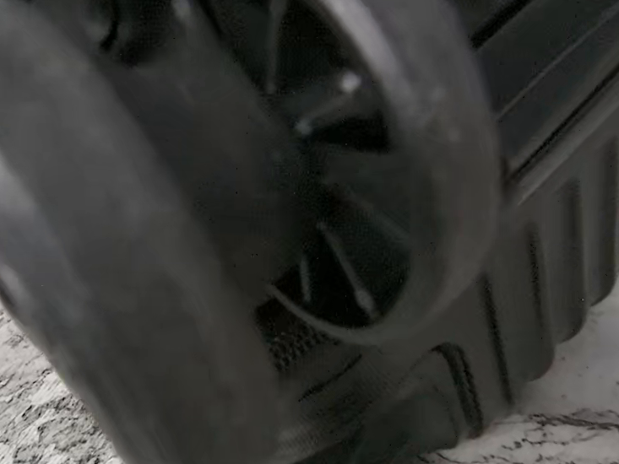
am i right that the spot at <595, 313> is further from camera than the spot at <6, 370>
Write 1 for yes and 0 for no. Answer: 0
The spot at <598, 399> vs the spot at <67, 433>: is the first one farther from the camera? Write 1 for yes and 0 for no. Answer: 0
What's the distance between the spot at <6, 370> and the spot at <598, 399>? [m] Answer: 0.352
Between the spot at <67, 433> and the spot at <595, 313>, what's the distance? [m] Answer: 0.275
